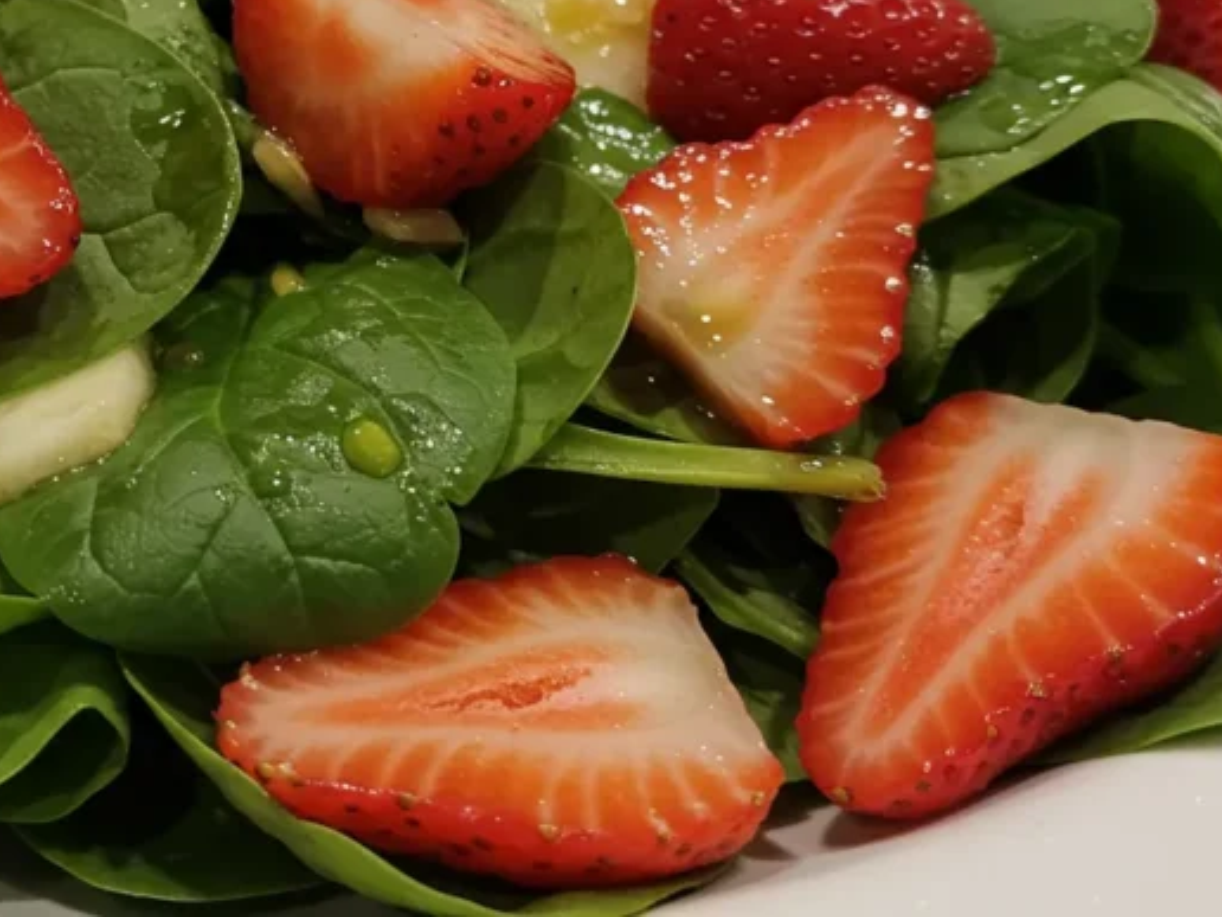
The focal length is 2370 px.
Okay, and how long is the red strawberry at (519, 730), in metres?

0.038

